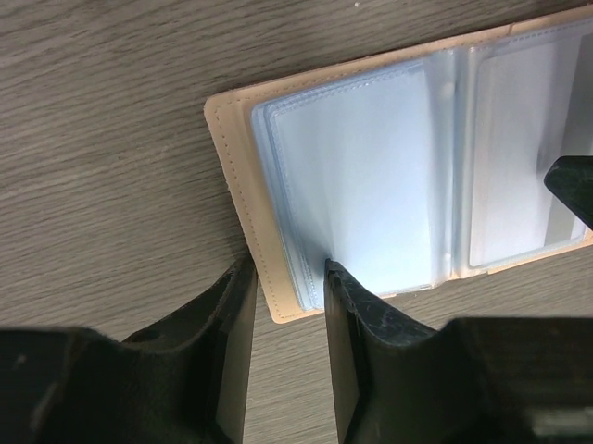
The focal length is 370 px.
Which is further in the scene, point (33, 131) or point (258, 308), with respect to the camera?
point (258, 308)

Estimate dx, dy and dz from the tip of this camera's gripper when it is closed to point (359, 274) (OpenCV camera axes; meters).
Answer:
(0.030, 0.003, 0.007)

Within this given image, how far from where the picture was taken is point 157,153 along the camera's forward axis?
0.12 metres

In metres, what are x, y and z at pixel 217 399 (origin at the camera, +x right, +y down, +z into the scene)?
(-0.015, 0.033, 0.069)

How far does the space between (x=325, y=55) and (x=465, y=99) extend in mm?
51

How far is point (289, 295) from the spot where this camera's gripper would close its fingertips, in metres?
0.02

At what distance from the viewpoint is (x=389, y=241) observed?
150 mm

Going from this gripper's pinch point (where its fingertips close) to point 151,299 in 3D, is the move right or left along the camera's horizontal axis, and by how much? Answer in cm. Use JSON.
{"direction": "left", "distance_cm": 5.8}

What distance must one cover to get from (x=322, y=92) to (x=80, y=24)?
73mm

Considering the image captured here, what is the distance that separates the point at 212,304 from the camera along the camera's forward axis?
0.308 feet

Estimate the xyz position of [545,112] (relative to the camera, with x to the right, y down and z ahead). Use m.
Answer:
(0.089, -0.040, 0.129)

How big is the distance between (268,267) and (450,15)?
11.0 cm

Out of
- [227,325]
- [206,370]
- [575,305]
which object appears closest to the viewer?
[206,370]

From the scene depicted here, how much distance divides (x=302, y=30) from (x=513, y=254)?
0.425 feet

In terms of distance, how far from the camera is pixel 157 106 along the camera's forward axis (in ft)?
0.38

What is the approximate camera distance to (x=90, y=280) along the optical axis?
0.14m

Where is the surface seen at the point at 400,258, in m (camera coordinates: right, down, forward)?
(0.044, 0.015, 0.155)

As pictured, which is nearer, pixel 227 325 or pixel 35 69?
pixel 227 325

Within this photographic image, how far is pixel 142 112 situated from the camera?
116 mm

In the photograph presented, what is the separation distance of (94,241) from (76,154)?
34 mm

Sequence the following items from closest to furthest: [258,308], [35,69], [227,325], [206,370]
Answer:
[206,370] < [227,325] < [35,69] < [258,308]

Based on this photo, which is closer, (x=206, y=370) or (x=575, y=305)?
(x=206, y=370)

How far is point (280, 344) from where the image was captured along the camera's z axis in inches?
6.96

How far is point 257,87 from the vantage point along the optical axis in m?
0.12

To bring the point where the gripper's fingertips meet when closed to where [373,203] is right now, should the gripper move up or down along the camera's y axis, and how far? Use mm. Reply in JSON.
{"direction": "up", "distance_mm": 26}

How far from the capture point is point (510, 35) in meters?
0.12

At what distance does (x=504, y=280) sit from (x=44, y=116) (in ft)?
0.67
